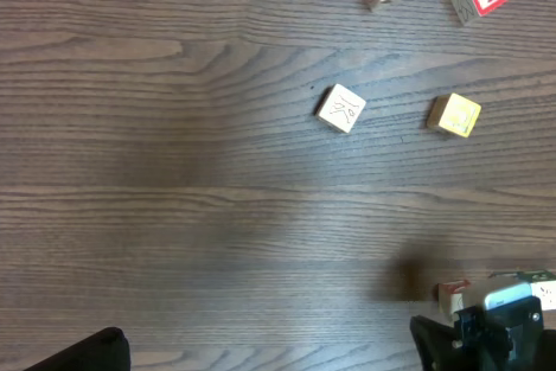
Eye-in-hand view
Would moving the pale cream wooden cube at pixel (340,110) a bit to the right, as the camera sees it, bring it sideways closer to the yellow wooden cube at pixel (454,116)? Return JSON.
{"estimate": "yes"}
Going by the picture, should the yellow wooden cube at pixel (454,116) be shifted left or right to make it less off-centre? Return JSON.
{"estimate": "left"}
